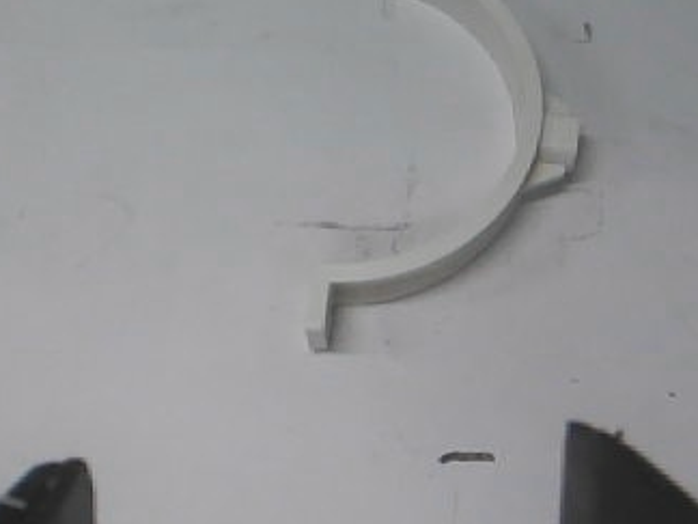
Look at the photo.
How much distance separates the camera from the point at (203, 134) (cm)? Round it. Say it as you would aloud.
Answer: thirty-five centimetres
How far back from the lens is the point at (606, 106) (cm)? Round it. Say it as you would aloud.
Answer: thirty-five centimetres
Is the point at (393, 477) further away from the camera than the point at (100, 37)? Answer yes or no.
Answer: no
Find the depth of the point at (166, 117). Use cm. Round it. Say it as you would aloud.
Answer: thirty-five centimetres
What distance is the point at (46, 233) from the camera at (cm)? Round it. Say it as you would aloud.
Answer: thirty-three centimetres
What distance is there between the point at (166, 117) and the point at (100, 37) (cm)? Round it. Say it as you would aloud.
Answer: four centimetres
Estimate how far from the lens the point at (492, 337) is. Use cm. Round it. Say it as you would aloud.
Answer: thirty-two centimetres
The point at (203, 134) from the point at (393, 477), distance (cm)? Round it. Say it as you would aloud.
Answer: thirteen centimetres
